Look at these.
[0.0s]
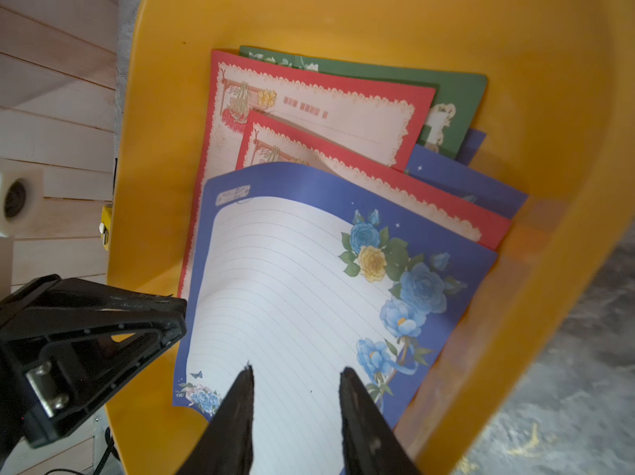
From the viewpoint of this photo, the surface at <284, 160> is 17.2 cm away.
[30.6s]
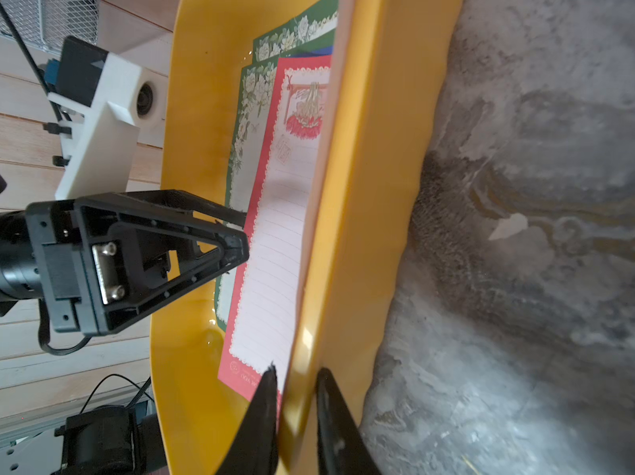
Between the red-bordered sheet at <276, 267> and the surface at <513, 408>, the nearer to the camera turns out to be the surface at <513, 408>.
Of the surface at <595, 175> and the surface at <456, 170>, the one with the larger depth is the surface at <456, 170>.
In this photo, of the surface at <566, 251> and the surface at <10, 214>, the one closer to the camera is the surface at <566, 251>.
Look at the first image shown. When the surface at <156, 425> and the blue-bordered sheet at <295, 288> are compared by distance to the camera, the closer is the blue-bordered sheet at <295, 288>.
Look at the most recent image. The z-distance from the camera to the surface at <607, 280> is 8.6 cm.
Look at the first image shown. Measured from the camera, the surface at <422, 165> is 12.5 cm away.
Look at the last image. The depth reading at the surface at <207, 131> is 24.4 cm.
